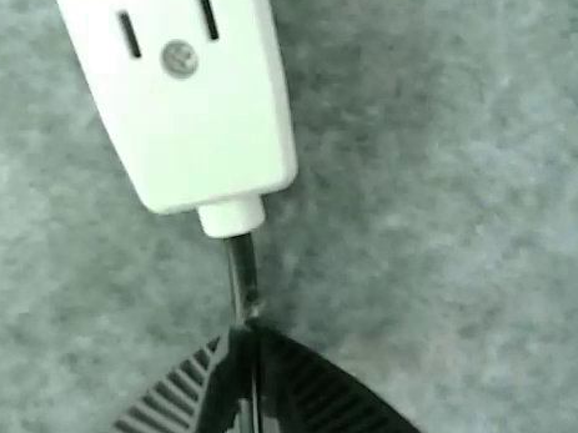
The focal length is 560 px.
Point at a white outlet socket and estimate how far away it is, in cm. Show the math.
Location: (179, 72)
Edge pixels: (97, 102), (281, 65)
Apparent size = √((281 - 97)² + (102 - 65)²) = 188 px
Real size ≈ 2.9 cm
Distance from the camera = focal length × real size / apparent size = 560 × 2.9 / 188 = 8.6 cm
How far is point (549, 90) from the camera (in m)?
0.114
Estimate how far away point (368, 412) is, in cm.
9.7
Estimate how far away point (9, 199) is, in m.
0.113
